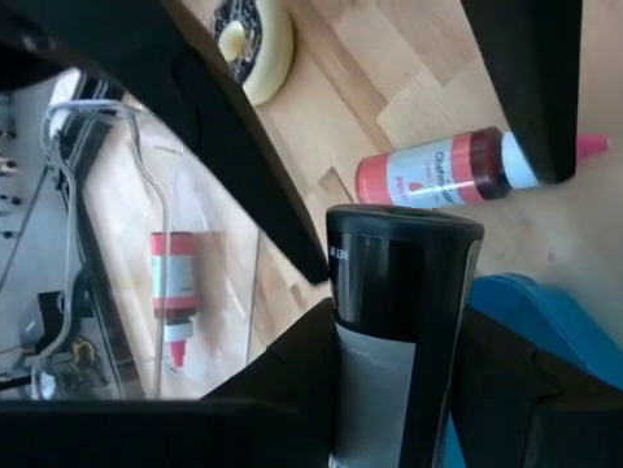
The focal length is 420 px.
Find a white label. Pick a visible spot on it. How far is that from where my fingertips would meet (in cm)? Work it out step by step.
Where the fingertips would meet: pixel (391, 311), depth ≈ 11.0 cm
White label: pixel (419, 168), depth ≈ 20.8 cm
Forward = object depth - fingertip depth = 20.8 - 11.0 = 9.8 cm
Right of the fingertips ≈ 2.3 cm
Down from the fingertips ≈ -5.3 cm
Distance = √(forward² + right² + down²) = √(9.8² + 2.3² + (-5.3)²) = 11.4 cm
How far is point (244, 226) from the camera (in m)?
0.347
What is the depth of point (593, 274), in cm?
19.1
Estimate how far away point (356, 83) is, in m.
0.273
